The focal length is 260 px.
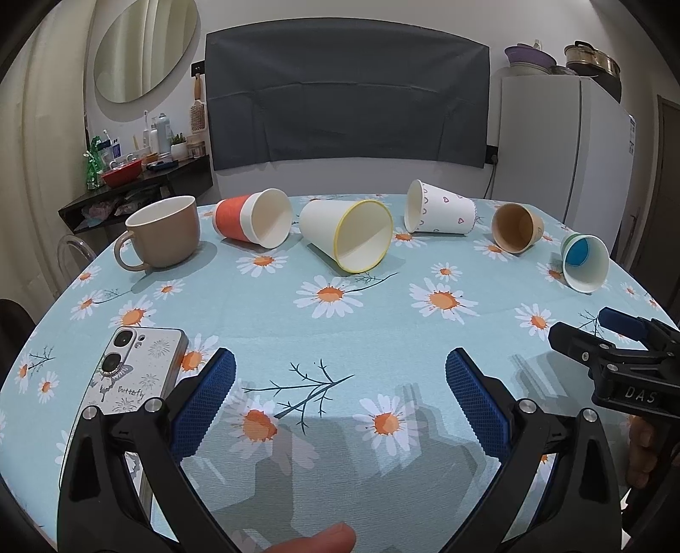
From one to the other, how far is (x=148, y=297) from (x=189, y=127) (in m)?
0.913

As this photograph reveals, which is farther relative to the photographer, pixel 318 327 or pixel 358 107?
pixel 358 107

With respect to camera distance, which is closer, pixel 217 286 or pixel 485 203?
pixel 217 286

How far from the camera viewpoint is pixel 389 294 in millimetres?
236

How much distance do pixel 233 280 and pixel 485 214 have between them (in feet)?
1.497

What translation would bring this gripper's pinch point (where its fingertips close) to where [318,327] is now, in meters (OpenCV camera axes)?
(-0.016, 0.004, 0.070)

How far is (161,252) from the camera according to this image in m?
0.251

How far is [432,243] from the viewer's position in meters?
0.327

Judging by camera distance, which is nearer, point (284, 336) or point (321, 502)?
point (321, 502)

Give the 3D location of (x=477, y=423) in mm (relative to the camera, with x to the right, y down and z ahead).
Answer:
(50, 52, 74)

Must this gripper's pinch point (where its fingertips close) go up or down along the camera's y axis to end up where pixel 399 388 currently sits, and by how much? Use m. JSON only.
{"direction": "down", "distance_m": 0.036}

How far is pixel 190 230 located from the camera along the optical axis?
273mm

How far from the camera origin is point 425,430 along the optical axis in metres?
0.126

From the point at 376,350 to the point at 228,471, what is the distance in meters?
0.127

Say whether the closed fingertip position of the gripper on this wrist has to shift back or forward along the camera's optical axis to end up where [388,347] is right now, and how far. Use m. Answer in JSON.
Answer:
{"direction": "forward", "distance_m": 0.052}

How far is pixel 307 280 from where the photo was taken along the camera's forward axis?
0.253m

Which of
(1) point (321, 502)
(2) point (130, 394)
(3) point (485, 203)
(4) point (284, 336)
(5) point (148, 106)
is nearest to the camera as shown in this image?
(1) point (321, 502)

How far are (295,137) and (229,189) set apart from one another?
13.41 inches

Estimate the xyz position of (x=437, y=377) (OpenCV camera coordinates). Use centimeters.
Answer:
(6.6, 6.7, 15.8)

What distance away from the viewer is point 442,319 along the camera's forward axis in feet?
0.675

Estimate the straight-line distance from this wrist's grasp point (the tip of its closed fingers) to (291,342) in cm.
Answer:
6.7

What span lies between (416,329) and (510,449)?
14.7cm

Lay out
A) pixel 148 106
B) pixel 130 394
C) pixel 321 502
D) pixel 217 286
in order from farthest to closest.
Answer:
pixel 148 106, pixel 217 286, pixel 130 394, pixel 321 502

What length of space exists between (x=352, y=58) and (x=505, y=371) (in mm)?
1038

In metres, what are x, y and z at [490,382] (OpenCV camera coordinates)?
(0.054, 0.038, 0.078)

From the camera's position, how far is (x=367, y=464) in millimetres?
111

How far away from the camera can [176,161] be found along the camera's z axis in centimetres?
72.7
